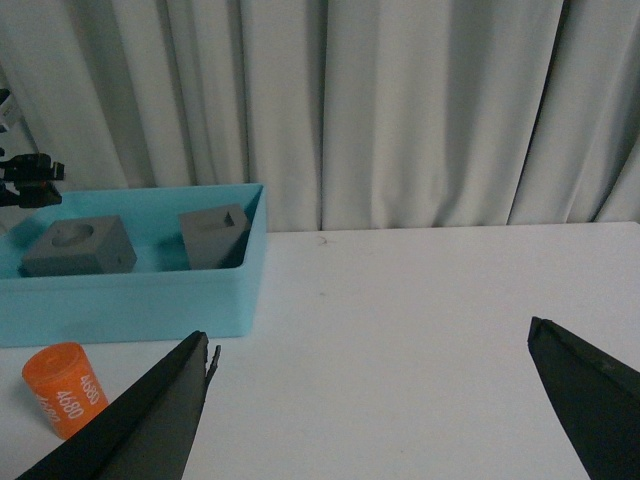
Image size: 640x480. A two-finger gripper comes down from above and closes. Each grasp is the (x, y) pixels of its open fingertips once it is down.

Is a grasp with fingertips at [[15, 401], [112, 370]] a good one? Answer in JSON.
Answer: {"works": true}

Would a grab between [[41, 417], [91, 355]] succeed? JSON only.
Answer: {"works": true}

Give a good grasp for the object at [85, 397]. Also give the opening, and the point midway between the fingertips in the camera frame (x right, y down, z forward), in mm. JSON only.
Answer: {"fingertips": [[21, 408], [105, 363]], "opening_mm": 68, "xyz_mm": [-228, 125, 353]}

